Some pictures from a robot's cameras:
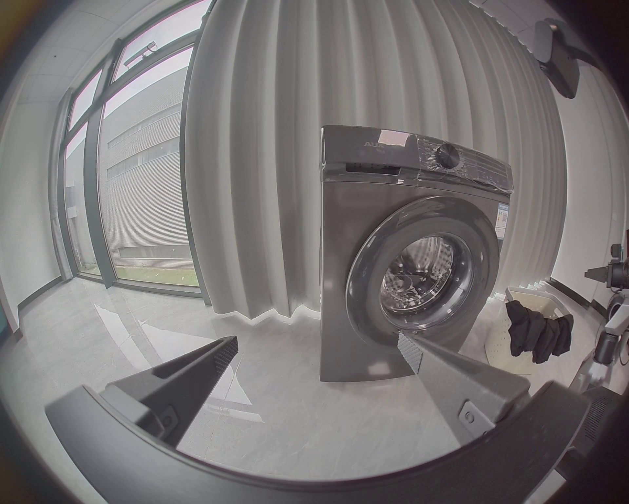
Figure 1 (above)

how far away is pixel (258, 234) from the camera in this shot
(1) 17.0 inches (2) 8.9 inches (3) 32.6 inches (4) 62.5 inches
(3) 32.6 inches
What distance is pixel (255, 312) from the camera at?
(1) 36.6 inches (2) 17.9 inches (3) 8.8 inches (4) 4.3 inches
(1) 36.6 inches
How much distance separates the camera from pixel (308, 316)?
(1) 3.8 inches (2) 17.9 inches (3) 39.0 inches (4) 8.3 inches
(3) 39.0 inches
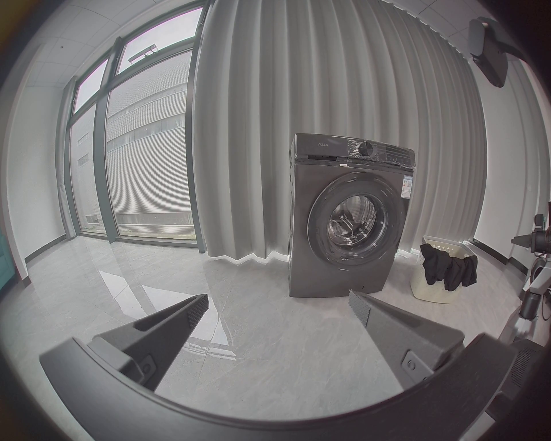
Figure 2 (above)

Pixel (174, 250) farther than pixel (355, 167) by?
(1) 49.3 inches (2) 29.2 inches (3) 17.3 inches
(2) 29.2 inches
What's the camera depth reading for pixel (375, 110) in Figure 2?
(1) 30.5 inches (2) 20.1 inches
(1) 30.5 inches
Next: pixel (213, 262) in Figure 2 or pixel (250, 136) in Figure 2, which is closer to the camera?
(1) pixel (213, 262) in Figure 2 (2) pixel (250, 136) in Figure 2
(2) pixel (250, 136) in Figure 2
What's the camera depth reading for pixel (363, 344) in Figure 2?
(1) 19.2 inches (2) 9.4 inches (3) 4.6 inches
(1) 19.2 inches
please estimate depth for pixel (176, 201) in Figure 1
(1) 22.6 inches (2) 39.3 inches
(2) 39.3 inches
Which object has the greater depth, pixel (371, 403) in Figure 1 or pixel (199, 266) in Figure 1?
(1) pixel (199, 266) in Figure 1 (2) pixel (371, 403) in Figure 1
(1) pixel (199, 266) in Figure 1
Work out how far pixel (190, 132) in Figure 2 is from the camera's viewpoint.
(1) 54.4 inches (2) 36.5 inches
(2) 36.5 inches
